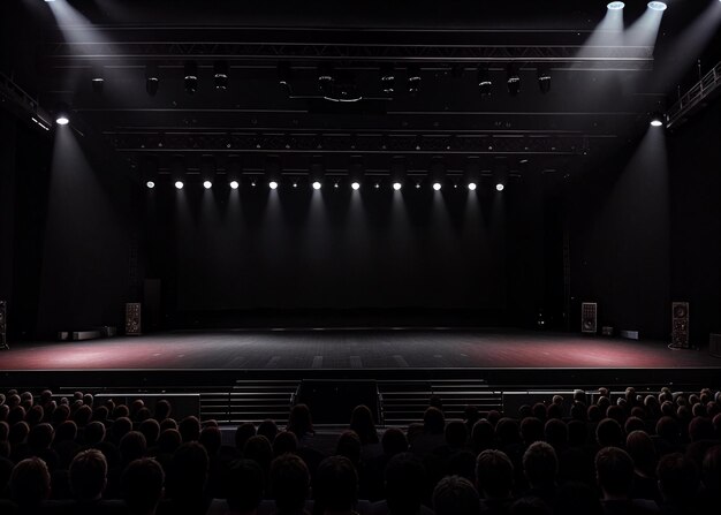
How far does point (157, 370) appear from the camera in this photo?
407 inches

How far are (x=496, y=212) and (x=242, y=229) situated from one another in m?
9.27

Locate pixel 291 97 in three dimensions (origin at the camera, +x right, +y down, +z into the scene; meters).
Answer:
(-1.52, -3.56, 12.88)

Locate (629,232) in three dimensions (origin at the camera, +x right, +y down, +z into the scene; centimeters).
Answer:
(773, -73, 1664)

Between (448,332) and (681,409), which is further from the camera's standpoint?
(448,332)

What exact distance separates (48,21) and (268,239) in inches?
459

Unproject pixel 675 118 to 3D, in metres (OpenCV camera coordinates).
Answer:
(7.62, -3.37, 14.02)

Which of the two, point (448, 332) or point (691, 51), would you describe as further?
point (448, 332)

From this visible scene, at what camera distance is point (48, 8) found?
9680mm

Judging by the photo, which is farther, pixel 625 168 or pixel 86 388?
pixel 625 168

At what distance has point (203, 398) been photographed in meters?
10.0

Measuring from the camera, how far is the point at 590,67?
439 inches

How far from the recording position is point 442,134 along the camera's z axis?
15.8 m

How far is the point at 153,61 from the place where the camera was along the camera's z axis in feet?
35.9

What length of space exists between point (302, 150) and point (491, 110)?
16.9 feet

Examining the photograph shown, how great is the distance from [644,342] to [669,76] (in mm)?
6795

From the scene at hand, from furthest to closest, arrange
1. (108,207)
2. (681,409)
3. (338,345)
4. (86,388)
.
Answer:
(108,207) > (338,345) > (86,388) > (681,409)

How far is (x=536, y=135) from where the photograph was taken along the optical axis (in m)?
16.2

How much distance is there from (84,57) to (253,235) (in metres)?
10.6

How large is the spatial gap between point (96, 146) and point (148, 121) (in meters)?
2.98

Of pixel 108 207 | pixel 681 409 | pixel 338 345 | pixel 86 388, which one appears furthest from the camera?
pixel 108 207

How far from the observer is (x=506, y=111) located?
46.6 feet

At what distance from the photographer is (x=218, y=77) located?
1081cm
